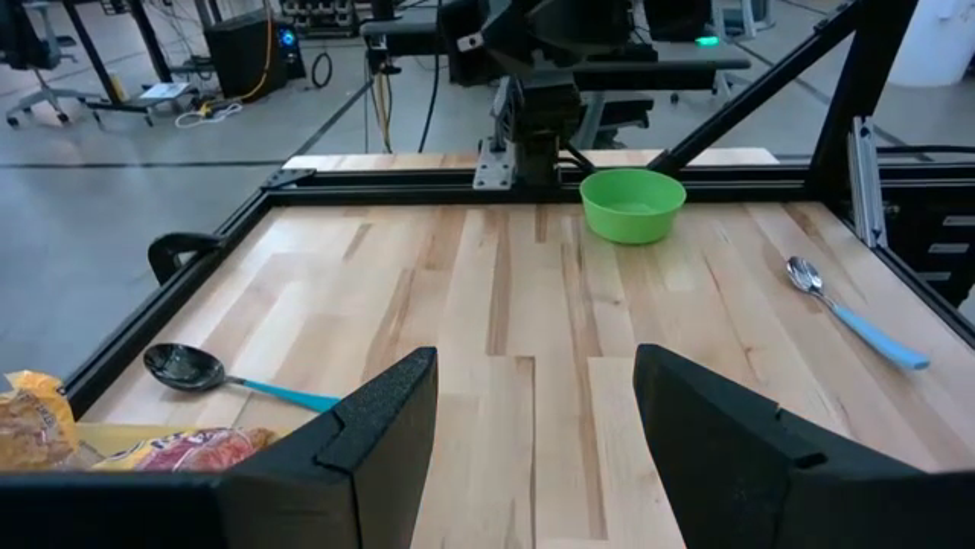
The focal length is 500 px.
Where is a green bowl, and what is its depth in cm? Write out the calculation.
Location: (634, 199)
Endpoints: (584, 206), (680, 206)
Span in pixels = 680 − 584 = 96 px
True span ≈ 11.1 cm
Distance = focal length × true span / span in pixels = 500 × 11.1 / 96 = 57.8 cm
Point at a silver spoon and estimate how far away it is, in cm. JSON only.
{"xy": [905, 357], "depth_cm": 38.3}
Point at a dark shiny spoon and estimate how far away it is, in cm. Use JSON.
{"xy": [185, 366], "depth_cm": 40.4}
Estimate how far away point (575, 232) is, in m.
0.588
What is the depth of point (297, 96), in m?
4.447
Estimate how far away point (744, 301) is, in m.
0.470
